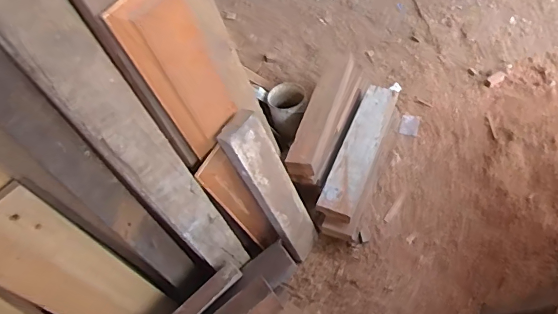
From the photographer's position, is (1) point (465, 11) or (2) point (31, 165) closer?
(2) point (31, 165)

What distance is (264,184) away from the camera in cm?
124.6

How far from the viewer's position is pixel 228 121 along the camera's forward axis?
1174 mm

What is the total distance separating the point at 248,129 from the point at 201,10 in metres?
0.34

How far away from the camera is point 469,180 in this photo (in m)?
1.62

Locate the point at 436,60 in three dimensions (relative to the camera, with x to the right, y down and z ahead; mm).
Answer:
(846, -517, 2115)

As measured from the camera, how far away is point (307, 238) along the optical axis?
1526 mm

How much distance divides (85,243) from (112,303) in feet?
0.72

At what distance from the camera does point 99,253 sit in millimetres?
1151

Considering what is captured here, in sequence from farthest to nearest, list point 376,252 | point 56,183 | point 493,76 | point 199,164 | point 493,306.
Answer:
point 493,76 → point 376,252 → point 493,306 → point 199,164 → point 56,183

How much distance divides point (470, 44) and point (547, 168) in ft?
3.01

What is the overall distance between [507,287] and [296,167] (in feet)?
2.68

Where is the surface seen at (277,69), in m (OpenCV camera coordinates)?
(-0.006, -0.476, 2.205)

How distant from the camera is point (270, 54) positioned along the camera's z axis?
7.337 feet

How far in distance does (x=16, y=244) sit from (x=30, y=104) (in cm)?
34.1

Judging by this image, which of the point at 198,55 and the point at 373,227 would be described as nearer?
the point at 198,55

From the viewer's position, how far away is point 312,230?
1524 millimetres

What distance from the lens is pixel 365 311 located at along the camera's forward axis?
1.45 meters

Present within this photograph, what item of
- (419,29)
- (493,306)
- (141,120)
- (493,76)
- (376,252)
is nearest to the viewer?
(141,120)

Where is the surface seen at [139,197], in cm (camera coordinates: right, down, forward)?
(-37.2, 10.9, 113.5)

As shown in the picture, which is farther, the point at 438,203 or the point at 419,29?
the point at 419,29

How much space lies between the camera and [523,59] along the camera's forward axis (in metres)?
2.01

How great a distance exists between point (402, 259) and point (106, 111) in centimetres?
116.6
